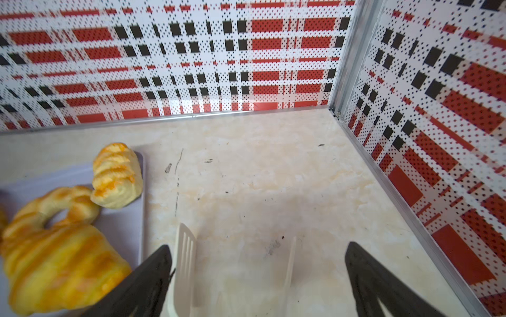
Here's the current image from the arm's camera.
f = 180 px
Can u tell how long the orange-brown loaf at (x=116, y=183) is 10.6 cm
How far away from the viewer does the orange-brown loaf at (x=116, y=183) sit? 25.3 cm
